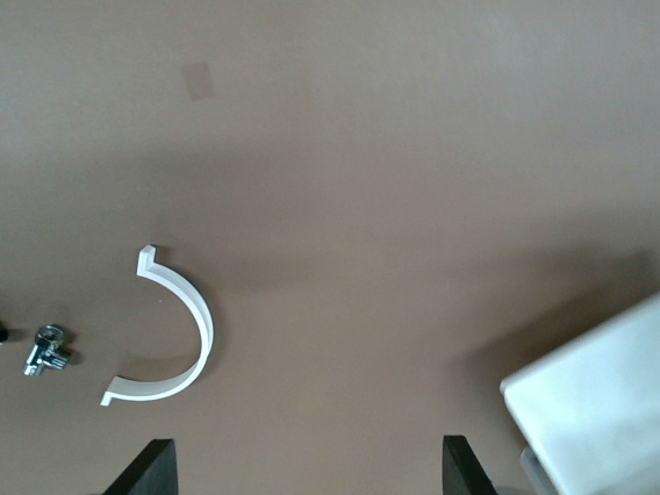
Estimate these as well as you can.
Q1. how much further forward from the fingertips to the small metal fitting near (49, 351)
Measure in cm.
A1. 30.9 centimeters

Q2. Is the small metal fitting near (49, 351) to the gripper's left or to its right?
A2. left

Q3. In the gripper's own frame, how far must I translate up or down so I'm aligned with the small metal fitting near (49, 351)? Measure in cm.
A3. down 4.5 centimeters

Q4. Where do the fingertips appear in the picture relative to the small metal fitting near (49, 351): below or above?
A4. below

